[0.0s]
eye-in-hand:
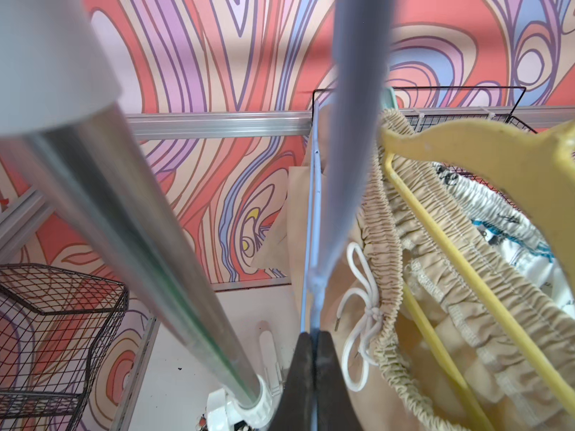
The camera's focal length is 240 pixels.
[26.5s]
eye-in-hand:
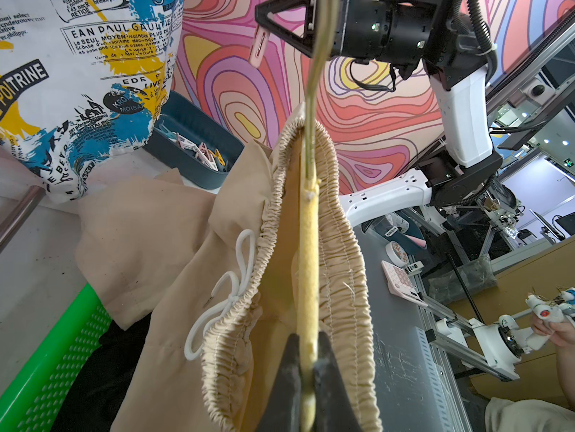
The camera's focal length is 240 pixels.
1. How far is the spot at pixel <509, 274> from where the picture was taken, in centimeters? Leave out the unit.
197.3
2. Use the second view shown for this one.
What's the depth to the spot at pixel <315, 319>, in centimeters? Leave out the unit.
7.7
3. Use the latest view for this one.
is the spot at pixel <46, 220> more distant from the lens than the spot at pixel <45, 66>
yes
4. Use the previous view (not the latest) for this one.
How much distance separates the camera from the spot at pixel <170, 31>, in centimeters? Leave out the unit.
35.1
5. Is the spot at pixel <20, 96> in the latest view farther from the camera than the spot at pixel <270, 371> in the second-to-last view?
no
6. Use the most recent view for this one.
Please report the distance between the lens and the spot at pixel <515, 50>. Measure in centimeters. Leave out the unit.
53.7
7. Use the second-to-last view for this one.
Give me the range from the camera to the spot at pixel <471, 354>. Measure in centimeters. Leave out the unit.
13.0
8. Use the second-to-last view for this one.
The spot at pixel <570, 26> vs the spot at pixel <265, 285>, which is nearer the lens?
spot at pixel <570, 26>
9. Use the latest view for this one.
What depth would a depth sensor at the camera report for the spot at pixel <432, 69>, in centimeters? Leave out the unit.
33.0
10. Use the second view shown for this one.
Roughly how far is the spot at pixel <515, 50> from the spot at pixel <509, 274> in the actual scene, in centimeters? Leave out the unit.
217.2
